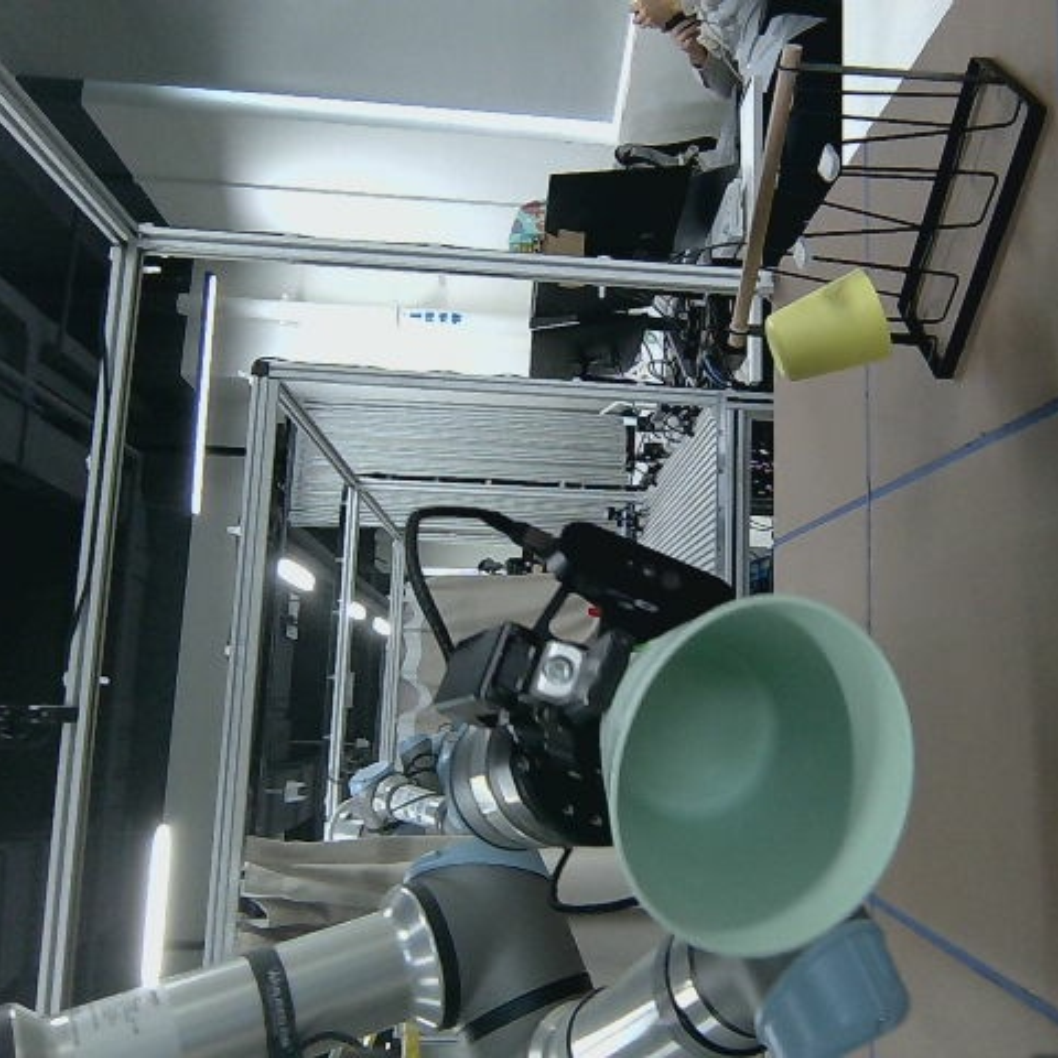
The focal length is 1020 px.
How wide does the yellow cup located at (x=832, y=329) measure?
Answer: Roughly 2.6 inches
Camera-to-yellow cup located at (x=832, y=329) range?
Answer: Roughly 31.7 inches
How long is the yellow cup located at (x=832, y=329) at its longest point?
Answer: Roughly 3.7 inches
